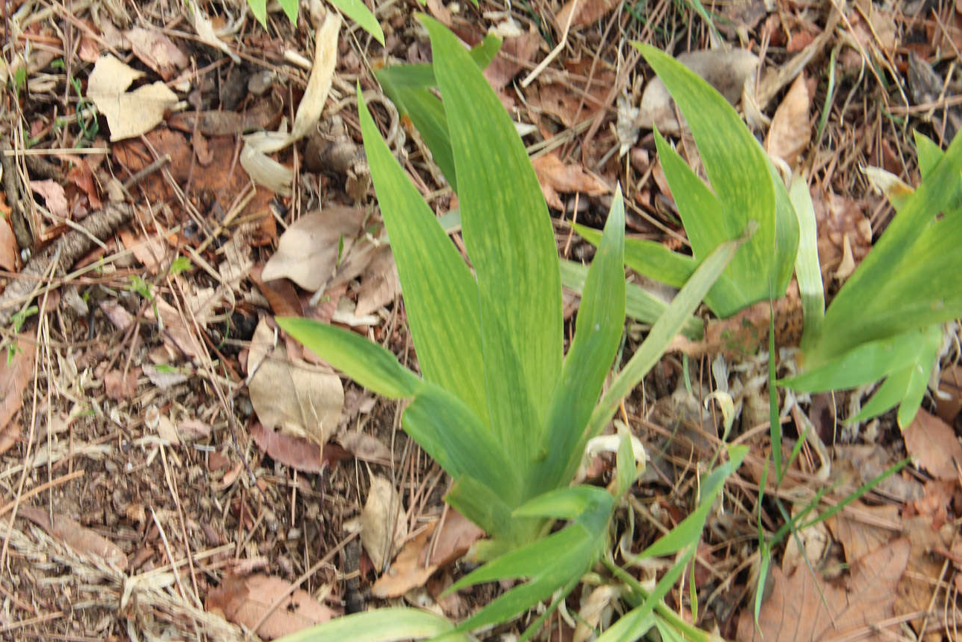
<question>how far away is the dry plant stalk at (23, 292) from the curled dry leaf at (292, 390)
Use centimetres.</question>
<answer>17.5</answer>
<question>How much distance separates the camera from the broad green leaf at (493, 248)? Use centimetres.</question>
<answer>42.3</answer>
<question>Can you tell how far the dry plant stalk at (23, 292) is from the camera? Use centimetres.</question>
<answer>54.1</answer>
<question>From where this photo was taken, how far away is the brown leaf fragment at (268, 605)? Use centimetres.</question>
<answer>50.6</answer>
<question>The curled dry leaf at (292, 390) and the spot at pixel (557, 466): which of them is farther from the lens?</question>
<answer>curled dry leaf at (292, 390)</answer>
<question>What's the distance from my viewpoint to the spot at pixel (253, 83)? Use centimetres.</question>
<answer>56.7</answer>
<question>Please tell me the depth of the spot at pixel (243, 332) as seen from the camera. Use centimetres.</question>
<answer>54.1</answer>
